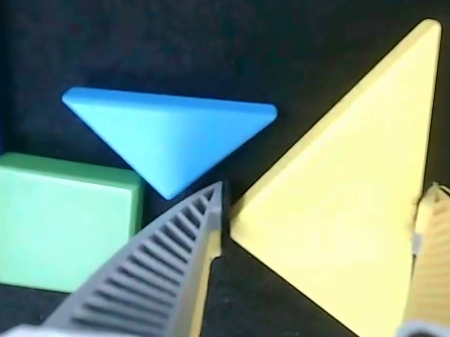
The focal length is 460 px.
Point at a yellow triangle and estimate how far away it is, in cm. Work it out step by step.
Location: (326, 218)
Edges: (270, 169), (421, 189)
Span in the image = √((421 − 270)² + (189 − 169)²) = 152 px
True span ≈ 3.5 cm
Distance = focal length × true span ÷ span in the image = 460 × 3.5 ÷ 152 = 10.6 cm
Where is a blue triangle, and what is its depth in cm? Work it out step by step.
Location: (172, 138)
Edges: (161, 195), (170, 95)
Span in the image = √((170 − 161)² + (195 − 95)²) = 100 px
True span ≈ 2.3 cm
Distance = focal length × true span ÷ span in the image = 460 × 2.3 ÷ 100 = 10.6 cm
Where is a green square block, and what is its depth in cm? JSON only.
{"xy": [62, 215], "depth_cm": 10.6}
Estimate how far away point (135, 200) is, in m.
0.10
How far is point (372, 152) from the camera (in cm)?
10.3
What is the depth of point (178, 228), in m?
0.10
